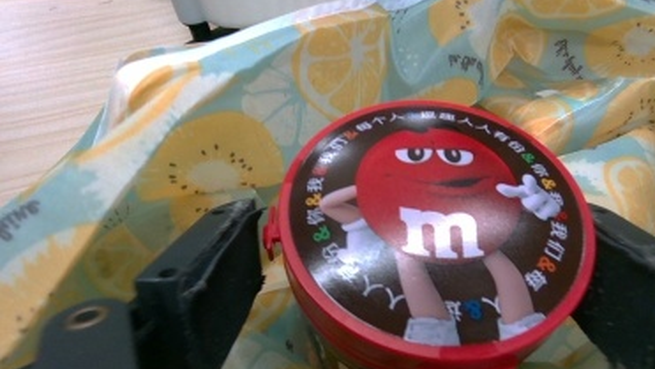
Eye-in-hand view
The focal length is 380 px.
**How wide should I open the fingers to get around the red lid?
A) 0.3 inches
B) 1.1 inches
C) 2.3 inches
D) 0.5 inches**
C)

